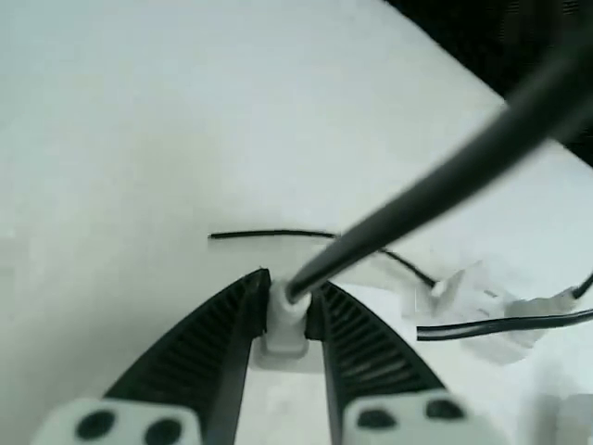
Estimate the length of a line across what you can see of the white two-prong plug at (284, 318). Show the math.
Physical size ≈ 1.2 cm
Endpoints: (267, 316), (305, 322)
Size in pixels = √((305 − 267)² + (322 − 316)²) = 38 px
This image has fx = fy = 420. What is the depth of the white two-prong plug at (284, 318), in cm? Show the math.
Depth = focal length × physical size / size in pixels = 420 × 1.2 / 38 = 13.3 cm
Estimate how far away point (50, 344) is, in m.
0.191
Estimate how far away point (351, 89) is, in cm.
31.4
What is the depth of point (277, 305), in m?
0.123
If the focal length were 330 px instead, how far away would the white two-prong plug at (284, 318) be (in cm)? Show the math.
Depth = focal length × physical size / size in pixels = 330 × 1.2 / 38 = 10.4 cm
